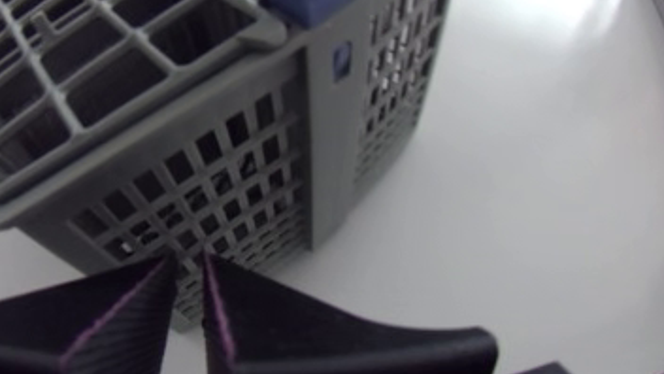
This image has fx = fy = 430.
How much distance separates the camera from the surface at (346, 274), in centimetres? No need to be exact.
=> The depth is 17 centimetres.
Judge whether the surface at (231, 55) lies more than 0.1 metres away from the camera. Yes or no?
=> No
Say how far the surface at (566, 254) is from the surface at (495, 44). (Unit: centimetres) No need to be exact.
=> I get 13 centimetres.
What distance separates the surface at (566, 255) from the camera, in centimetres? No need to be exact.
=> 18 centimetres from the camera.
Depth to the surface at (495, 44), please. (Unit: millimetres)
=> Roughly 242 millimetres from the viewpoint.
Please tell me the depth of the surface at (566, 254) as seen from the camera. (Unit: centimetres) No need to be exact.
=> About 18 centimetres.
